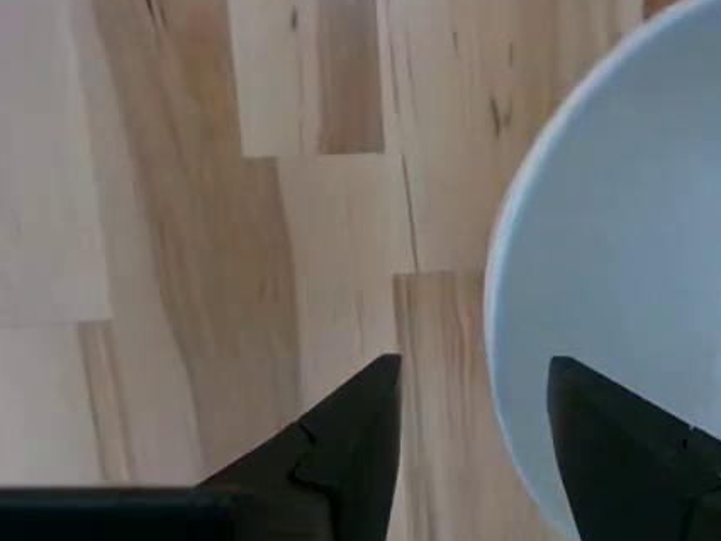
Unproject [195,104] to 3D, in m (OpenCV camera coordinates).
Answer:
(-0.049, -0.050, 0.177)

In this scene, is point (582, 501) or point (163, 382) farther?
point (163, 382)

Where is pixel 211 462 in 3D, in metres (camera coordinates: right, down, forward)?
(-0.050, 0.065, 0.192)

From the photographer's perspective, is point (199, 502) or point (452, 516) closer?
point (199, 502)

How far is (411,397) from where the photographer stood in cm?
19.2

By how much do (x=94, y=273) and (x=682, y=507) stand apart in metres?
0.174

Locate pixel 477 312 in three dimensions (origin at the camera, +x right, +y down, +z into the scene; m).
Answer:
(0.041, 0.015, 0.188)

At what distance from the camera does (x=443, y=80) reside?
177 mm

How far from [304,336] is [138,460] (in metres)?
0.069

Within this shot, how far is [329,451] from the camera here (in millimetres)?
67

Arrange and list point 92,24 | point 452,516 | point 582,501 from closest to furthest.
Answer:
point 582,501
point 92,24
point 452,516

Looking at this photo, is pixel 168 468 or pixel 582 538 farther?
pixel 168 468

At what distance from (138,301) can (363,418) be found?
128 millimetres

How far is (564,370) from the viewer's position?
0.094 m

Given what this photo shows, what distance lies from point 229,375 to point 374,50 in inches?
4.53

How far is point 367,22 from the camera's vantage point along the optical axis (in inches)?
6.87

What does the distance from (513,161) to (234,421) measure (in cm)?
12.8

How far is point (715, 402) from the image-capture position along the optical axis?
0.600 ft

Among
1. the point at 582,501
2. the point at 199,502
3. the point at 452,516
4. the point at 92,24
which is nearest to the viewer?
the point at 199,502

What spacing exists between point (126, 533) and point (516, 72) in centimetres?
17.7

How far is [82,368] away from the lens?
0.186m

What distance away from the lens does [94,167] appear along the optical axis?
17.8cm

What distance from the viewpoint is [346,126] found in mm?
179
